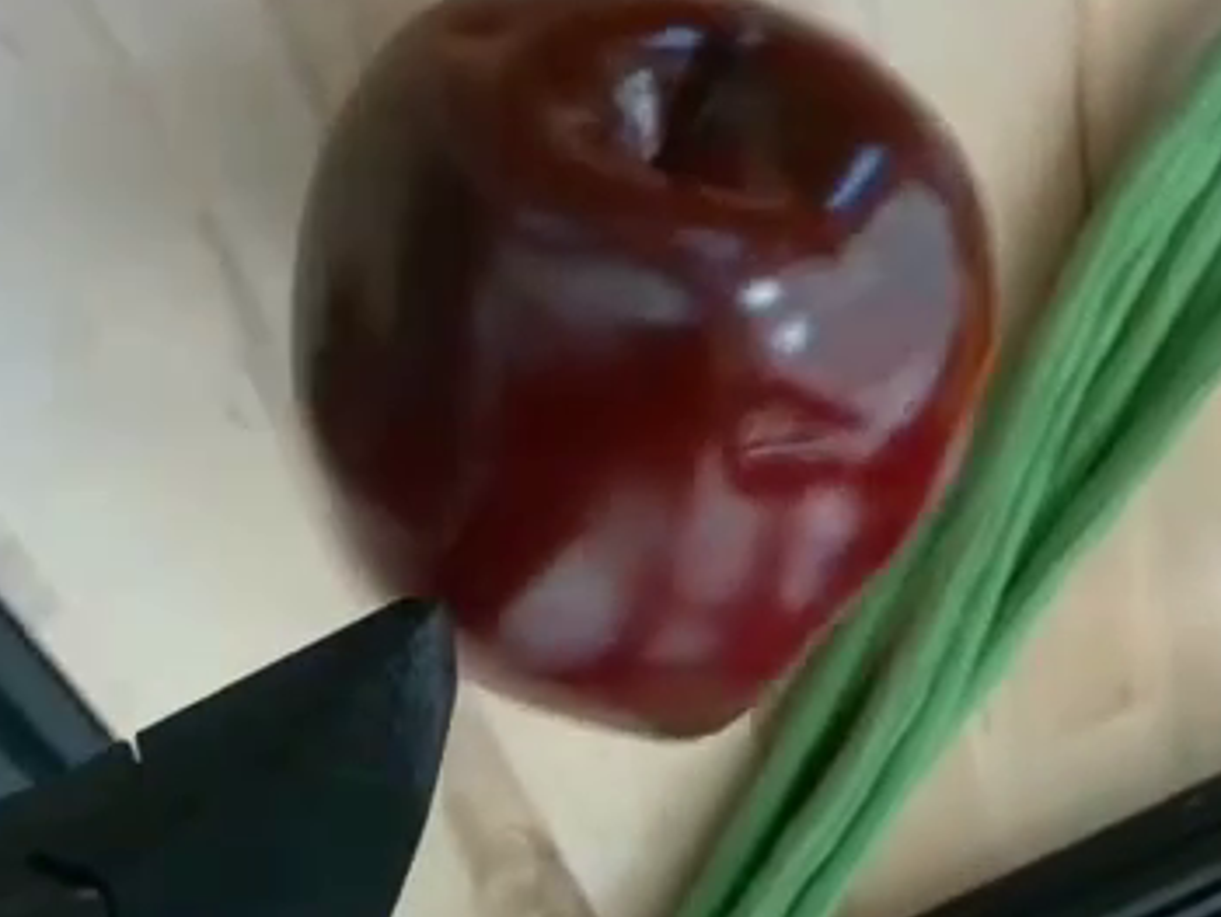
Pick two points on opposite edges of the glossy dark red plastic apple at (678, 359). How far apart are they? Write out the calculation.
Physical span ≈ 7.5 cm
Opposite edges: (352, 102), (902, 537)
Span in the image = √((902 − 352)² + (537 − 102)²) = 701 px
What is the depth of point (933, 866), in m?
0.26
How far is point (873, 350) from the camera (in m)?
0.11
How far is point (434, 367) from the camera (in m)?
0.11
